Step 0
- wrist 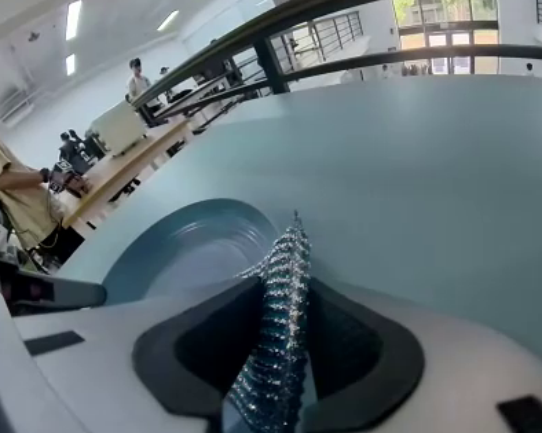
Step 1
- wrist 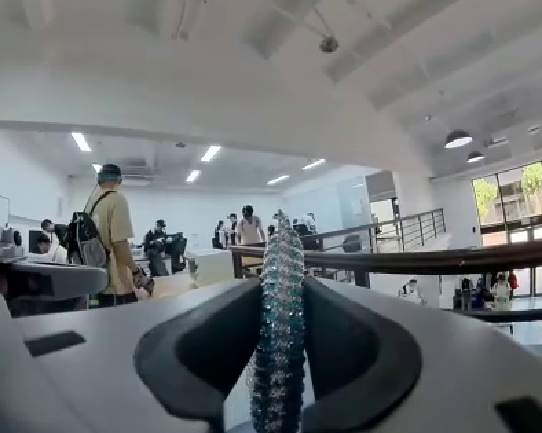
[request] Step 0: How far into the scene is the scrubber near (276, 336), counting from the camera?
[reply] 9.5 cm
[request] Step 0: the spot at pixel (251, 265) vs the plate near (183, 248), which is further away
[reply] The plate near (183, 248)
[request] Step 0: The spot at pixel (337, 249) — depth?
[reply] 18.7 cm
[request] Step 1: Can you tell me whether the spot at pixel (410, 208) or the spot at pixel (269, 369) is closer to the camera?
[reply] The spot at pixel (269, 369)
